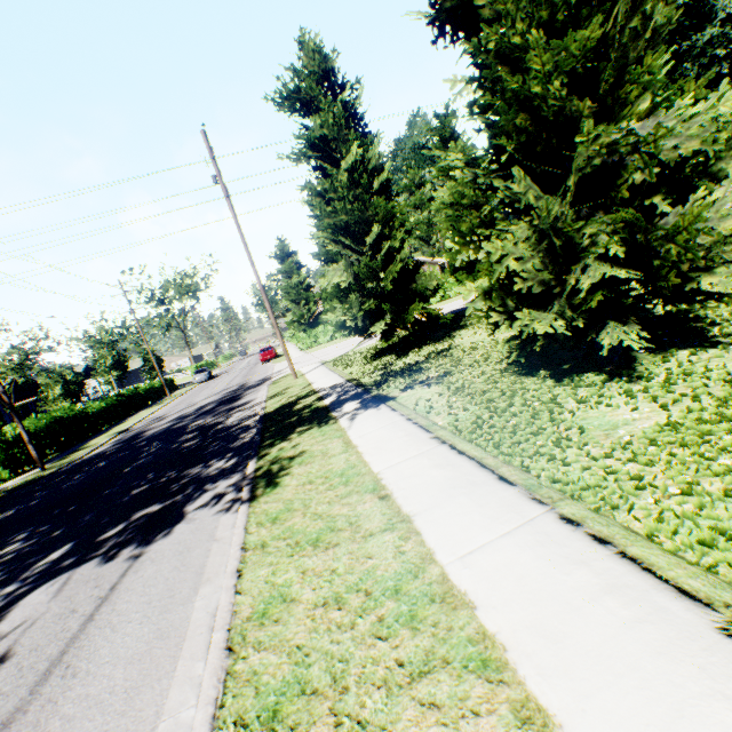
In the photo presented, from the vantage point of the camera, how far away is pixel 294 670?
8.80 ft

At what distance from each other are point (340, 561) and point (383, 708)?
59.8 inches

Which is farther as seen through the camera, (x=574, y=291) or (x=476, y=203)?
(x=476, y=203)

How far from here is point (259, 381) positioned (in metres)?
23.5

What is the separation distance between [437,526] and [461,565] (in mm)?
610

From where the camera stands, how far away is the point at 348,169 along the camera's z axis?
13117 millimetres

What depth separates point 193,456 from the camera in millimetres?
10289

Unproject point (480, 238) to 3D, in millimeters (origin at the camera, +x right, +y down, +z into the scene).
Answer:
(2208, -2450, 7031)

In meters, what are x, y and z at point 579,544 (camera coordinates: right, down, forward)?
(1.71, 1.43, 2.93)

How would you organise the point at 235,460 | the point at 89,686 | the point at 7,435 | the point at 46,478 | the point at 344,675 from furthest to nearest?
the point at 7,435
the point at 46,478
the point at 235,460
the point at 89,686
the point at 344,675

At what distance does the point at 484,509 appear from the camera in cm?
374

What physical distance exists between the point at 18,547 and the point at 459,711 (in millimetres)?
9823

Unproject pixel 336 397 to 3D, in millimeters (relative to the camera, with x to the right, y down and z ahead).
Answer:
(-885, 955, 11109)

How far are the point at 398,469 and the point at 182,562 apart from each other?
125 inches

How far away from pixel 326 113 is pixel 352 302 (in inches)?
265

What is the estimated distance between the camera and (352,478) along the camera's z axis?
5406mm

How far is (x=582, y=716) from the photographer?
6.20ft

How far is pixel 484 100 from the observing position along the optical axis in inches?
217

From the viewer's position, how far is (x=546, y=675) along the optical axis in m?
2.12

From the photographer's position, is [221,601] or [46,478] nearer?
[221,601]

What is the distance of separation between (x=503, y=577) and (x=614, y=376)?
4658mm

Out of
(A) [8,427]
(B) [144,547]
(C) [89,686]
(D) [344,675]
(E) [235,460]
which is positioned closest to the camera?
(D) [344,675]

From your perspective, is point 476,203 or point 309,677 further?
point 476,203
